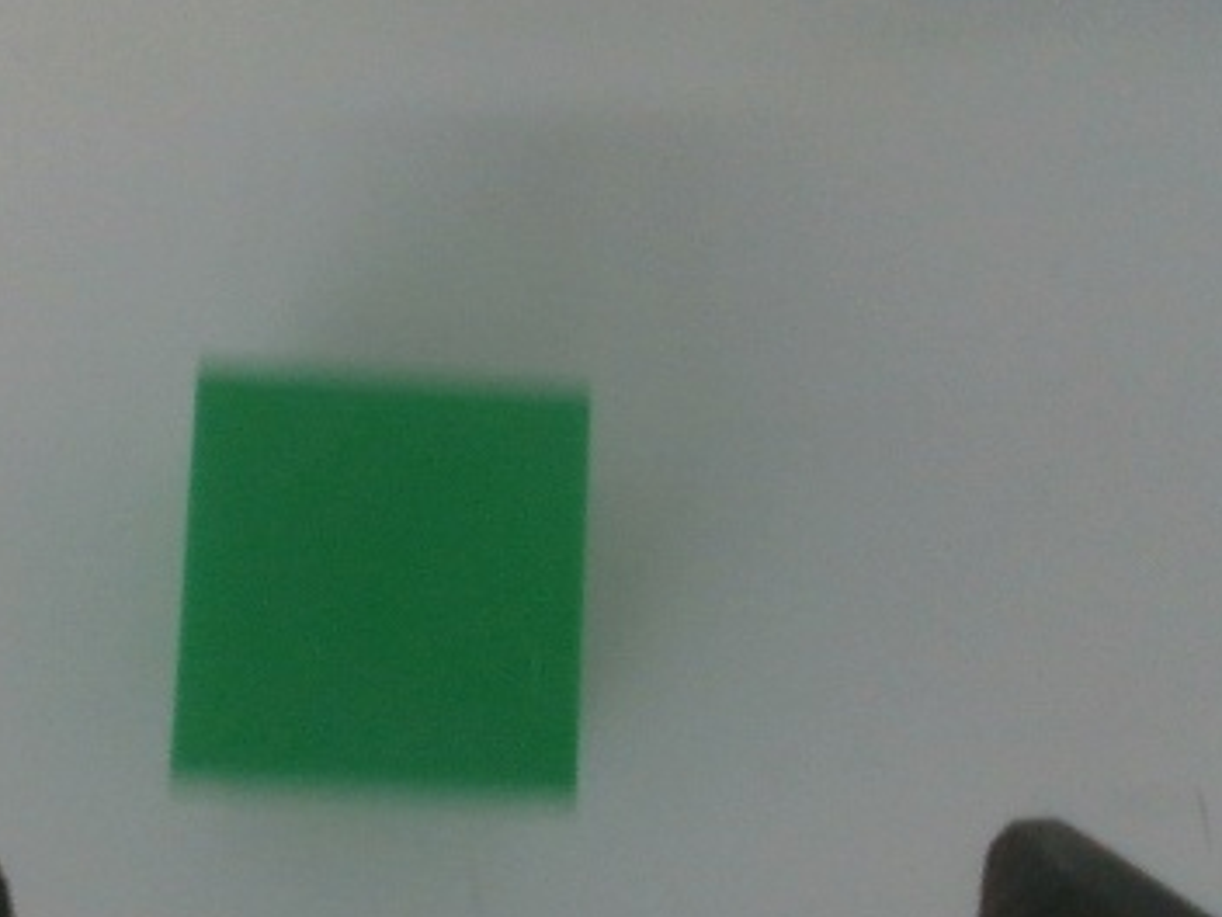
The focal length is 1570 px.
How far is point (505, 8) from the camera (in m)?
0.26
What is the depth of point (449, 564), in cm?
19.3
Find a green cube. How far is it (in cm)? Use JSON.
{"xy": [383, 491], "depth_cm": 19.4}
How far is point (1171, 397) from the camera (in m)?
0.26
